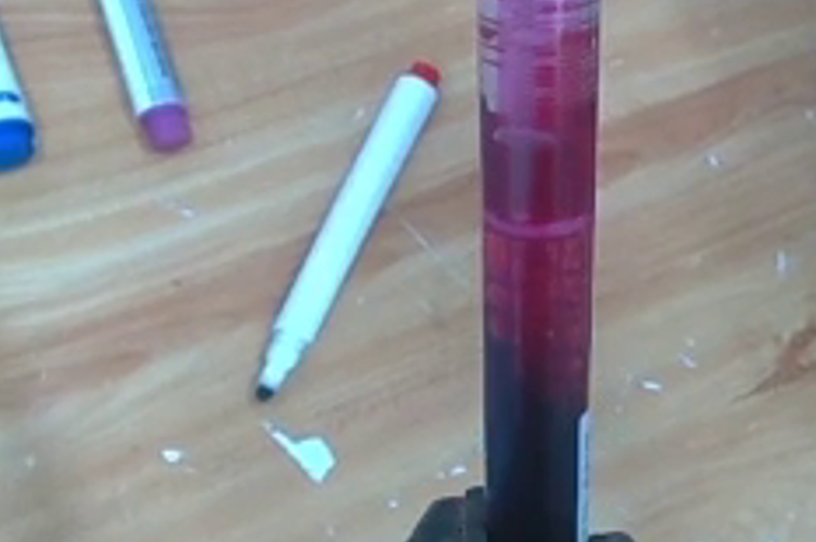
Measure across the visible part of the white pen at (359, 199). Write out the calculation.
Physical span ~ 8.6 cm
Endpoints: (258, 397), (429, 64)
Span in pixels = sqrt((429 - 258)**2 + (397 - 64)**2) = 374 px
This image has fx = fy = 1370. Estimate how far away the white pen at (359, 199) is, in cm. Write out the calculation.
Depth = focal length * physical span / span in pixels = 1370 * 8.6 / 374 = 31.5 cm
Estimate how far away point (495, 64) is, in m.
0.107
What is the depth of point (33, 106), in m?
0.299
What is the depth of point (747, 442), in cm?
31.5
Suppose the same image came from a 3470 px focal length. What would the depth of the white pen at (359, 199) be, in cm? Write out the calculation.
Depth = focal length * physical span / span in pixels = 3470 * 8.6 / 374 = 79.8 cm
